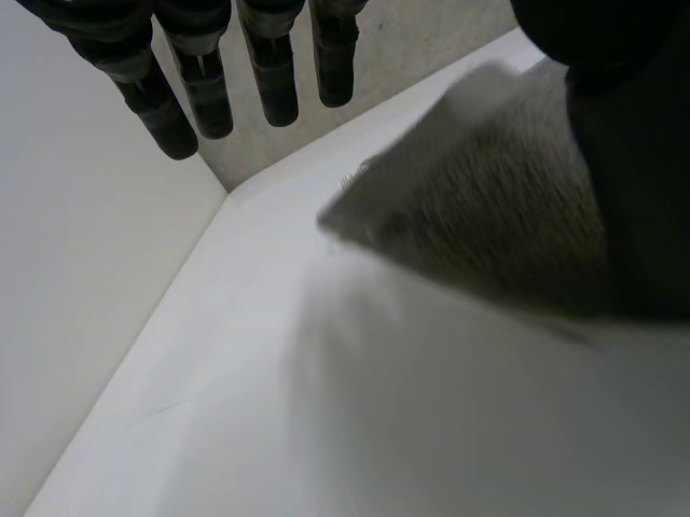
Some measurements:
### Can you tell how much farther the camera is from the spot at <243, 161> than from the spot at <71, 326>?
37.1 centimetres

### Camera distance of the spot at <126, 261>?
45.0 centimetres

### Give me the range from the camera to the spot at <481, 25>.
62.7 centimetres

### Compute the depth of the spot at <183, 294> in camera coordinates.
44.2 centimetres

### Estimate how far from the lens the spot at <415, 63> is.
65.4 centimetres

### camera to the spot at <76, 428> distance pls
32.4 centimetres

